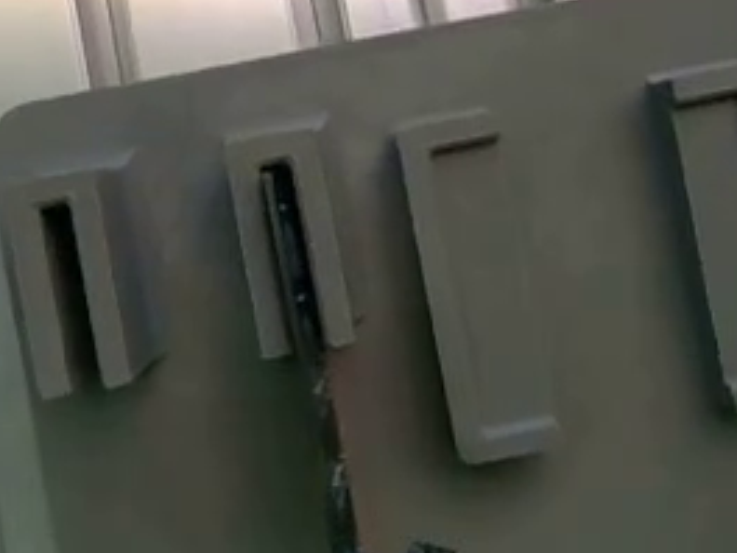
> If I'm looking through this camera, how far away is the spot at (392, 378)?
7.9 in.
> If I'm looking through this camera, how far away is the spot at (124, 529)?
7.9 in.
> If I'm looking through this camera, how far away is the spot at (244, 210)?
6.8 in.
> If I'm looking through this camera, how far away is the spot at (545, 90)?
7.7 in.
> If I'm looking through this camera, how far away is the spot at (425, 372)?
7.9 in.
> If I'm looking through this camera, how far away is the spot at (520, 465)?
8.0 in.
